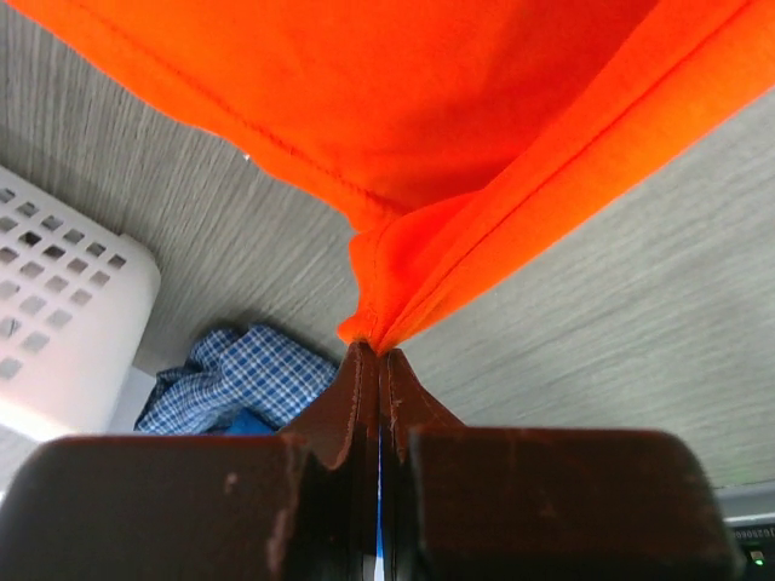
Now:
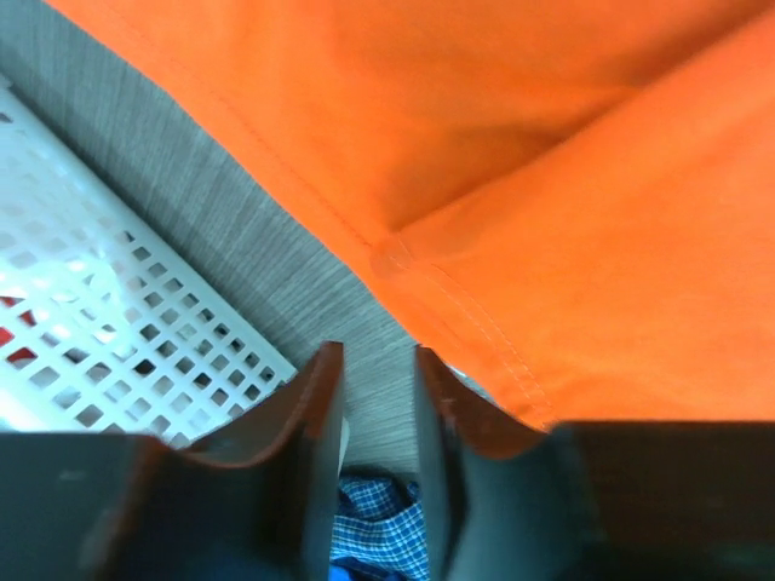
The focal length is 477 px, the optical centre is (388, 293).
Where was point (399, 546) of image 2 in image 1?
[239, 378]
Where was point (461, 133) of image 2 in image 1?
out of view
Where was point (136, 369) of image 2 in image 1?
out of view
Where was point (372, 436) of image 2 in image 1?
[192, 277]
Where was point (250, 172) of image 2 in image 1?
out of view
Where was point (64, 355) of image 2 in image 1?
out of view
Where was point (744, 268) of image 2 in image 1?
out of view
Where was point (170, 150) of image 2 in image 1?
out of view
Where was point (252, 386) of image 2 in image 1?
[8, 220]
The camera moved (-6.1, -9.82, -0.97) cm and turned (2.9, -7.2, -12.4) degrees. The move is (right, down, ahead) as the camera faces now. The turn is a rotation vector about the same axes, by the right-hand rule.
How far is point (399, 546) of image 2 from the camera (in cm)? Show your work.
Same point in image 1: (239, 378)
Lens distortion: small
Without the rotation = (239, 378) rotated by (-2.9, 7.2, 12.4) degrees = (284, 373)
Parallax in y = 373 - 546 = -173 px
Pixels from centre = 373 - 293 = 80 px
Depth = (focal length * move down - pixels from centre * move ahead) / parallax = (477 * (-9.82) - 80 * (-0.97)) / (-173) = (-4684.14 - (-77.6)) / (-173) = -4606.54 / (-173) = 26.6 cm
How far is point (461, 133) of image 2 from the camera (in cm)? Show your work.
Same point in image 1: out of view, so can't triangulate
Depth by eye: about 13.4 cm
